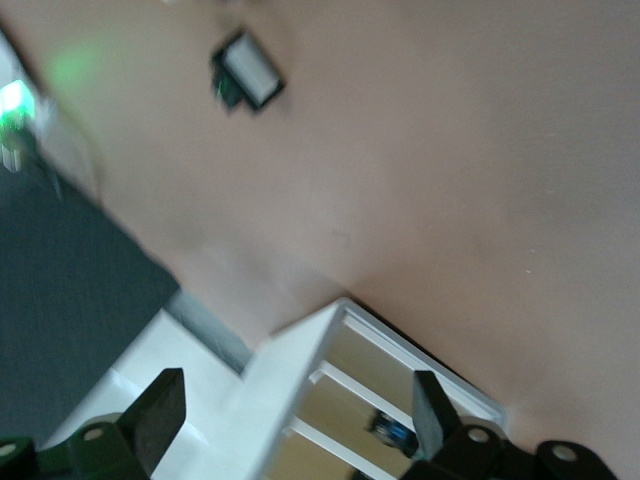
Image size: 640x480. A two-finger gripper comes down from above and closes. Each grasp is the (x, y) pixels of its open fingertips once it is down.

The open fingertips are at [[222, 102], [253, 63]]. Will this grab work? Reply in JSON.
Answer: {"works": false, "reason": "finger_hits_object"}

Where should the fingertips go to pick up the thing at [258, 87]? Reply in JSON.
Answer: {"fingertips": [[213, 31], [285, 109]]}

